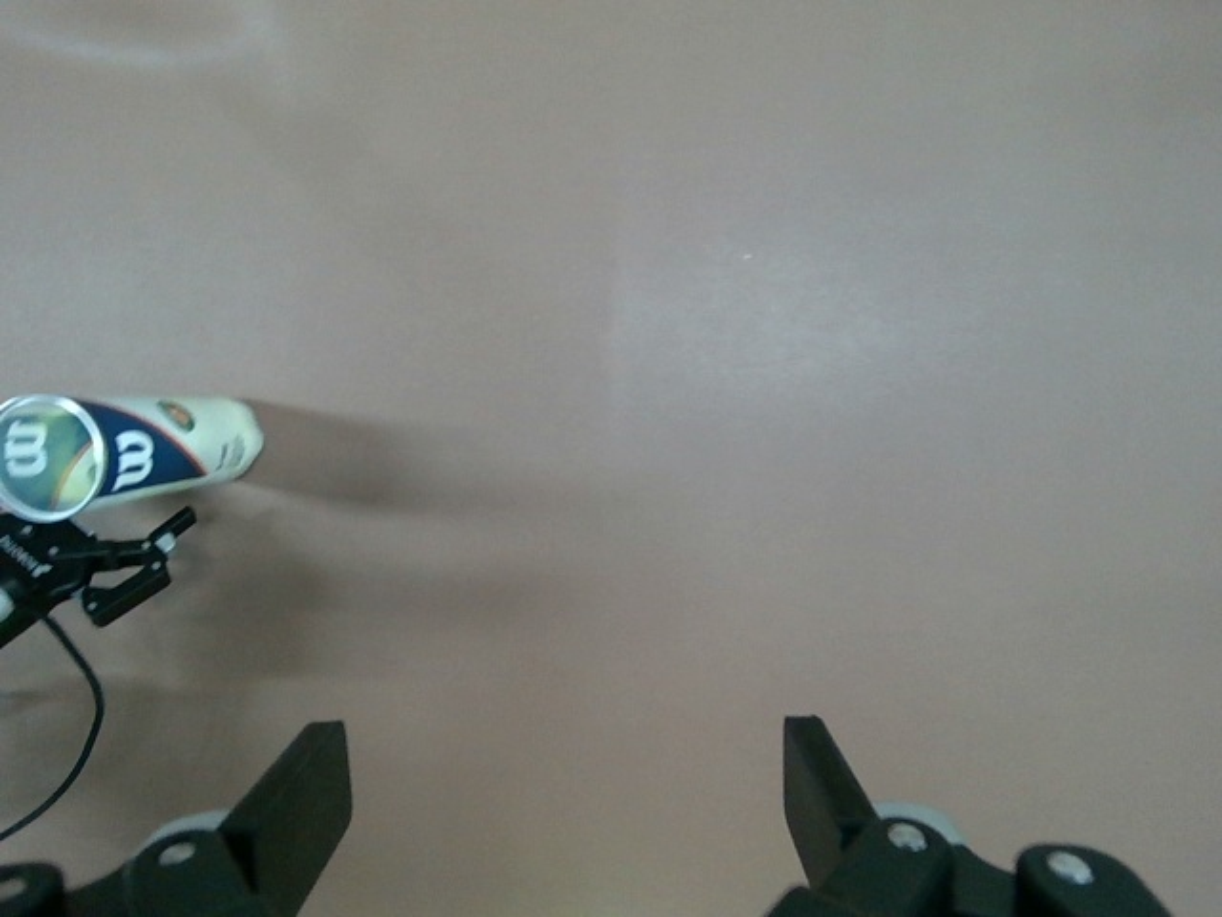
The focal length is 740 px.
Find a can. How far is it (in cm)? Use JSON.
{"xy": [73, 453], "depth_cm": 42.1}
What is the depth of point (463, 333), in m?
0.630
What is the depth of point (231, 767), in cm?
67.2
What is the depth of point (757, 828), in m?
0.667
